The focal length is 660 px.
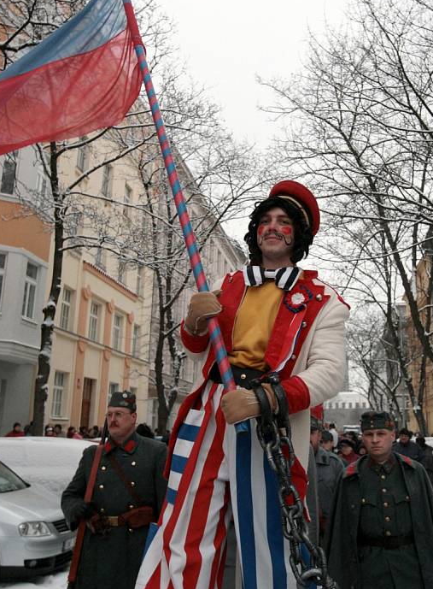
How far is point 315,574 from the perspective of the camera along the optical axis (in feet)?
6.93

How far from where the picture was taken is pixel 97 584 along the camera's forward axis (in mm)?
4424

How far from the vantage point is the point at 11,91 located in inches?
148

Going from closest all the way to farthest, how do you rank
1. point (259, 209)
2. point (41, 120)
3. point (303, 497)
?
1. point (303, 497)
2. point (259, 209)
3. point (41, 120)

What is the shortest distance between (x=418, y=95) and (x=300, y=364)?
11332 mm

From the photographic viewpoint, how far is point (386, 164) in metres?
13.5

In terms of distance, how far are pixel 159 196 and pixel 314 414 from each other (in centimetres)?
1715

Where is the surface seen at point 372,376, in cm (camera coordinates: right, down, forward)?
(1031, 541, 4337)

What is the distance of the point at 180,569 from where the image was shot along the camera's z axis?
224 cm

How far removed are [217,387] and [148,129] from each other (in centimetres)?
1662

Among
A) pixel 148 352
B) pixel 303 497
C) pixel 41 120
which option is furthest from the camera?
pixel 148 352

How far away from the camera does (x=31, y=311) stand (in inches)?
880

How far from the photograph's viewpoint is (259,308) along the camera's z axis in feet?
8.81

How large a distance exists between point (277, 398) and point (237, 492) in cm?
36

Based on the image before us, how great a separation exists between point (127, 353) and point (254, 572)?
102ft

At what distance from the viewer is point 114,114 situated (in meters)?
3.89

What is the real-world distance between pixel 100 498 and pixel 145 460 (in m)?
0.41

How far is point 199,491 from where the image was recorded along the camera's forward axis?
2.36m

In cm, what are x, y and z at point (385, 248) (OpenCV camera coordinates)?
(510, -139, 1981)

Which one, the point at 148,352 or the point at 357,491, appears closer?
the point at 357,491

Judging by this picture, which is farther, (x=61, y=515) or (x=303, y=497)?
(x=61, y=515)

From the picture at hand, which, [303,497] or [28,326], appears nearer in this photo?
[303,497]

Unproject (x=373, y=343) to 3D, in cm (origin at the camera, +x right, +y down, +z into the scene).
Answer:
(1031, 319, 4313)
